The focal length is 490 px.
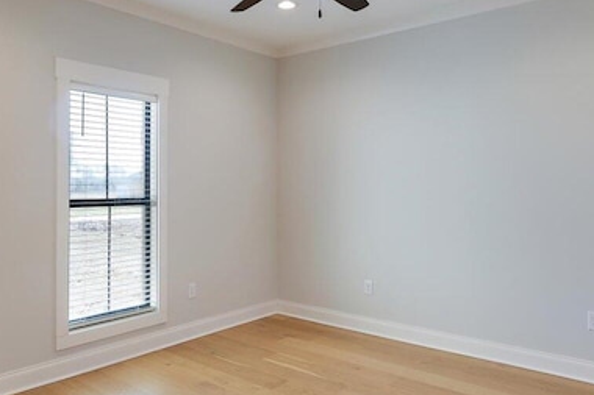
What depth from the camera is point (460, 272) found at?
3902 mm

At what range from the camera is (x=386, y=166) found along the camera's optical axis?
4284 mm

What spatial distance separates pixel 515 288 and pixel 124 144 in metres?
3.08

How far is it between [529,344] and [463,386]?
71cm

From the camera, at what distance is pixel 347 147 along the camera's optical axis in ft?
14.8

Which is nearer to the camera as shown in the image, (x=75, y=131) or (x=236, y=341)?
(x=75, y=131)

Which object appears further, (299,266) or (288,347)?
(299,266)

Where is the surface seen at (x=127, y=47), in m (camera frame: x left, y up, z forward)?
(1.27, 1.11, 3.59)

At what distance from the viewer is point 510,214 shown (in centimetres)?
369

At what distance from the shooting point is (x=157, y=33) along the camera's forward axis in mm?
3812

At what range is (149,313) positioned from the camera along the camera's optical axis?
377 centimetres

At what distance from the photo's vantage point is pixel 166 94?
387cm

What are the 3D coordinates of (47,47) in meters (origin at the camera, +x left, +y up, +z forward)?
(1.64, 0.98, 3.13)

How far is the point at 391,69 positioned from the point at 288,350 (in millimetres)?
2482

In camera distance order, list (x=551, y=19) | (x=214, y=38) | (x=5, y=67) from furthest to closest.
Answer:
(x=214, y=38) > (x=551, y=19) > (x=5, y=67)

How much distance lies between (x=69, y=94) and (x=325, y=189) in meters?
2.38

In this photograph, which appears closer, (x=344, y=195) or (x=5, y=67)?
(x=5, y=67)

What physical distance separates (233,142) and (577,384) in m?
3.21

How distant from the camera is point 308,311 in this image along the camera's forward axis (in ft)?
15.6

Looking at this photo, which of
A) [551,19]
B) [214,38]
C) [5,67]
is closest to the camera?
[5,67]

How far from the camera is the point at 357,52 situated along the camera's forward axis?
444 centimetres

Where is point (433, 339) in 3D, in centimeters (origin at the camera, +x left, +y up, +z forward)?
(-109, -115, 401)

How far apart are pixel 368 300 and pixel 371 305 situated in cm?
5
